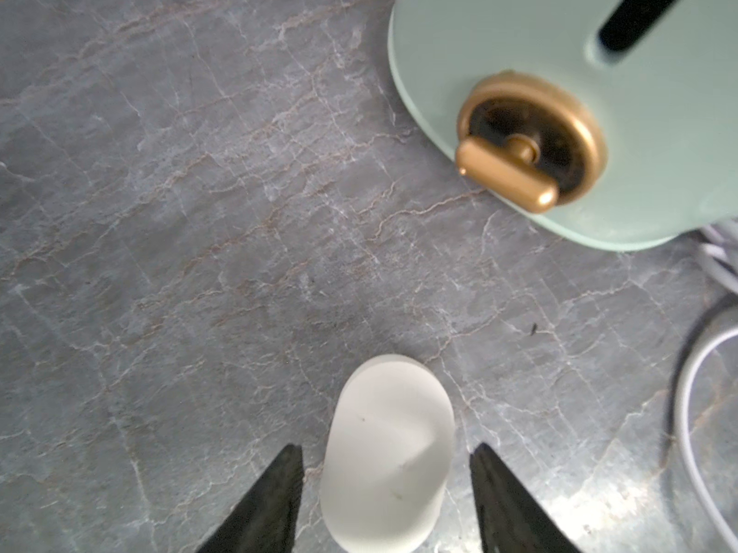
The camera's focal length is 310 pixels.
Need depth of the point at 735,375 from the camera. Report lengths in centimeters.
About 12.5 cm.

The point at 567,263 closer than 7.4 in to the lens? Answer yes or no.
Yes.

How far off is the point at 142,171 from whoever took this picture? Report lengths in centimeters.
About 13.3 cm.

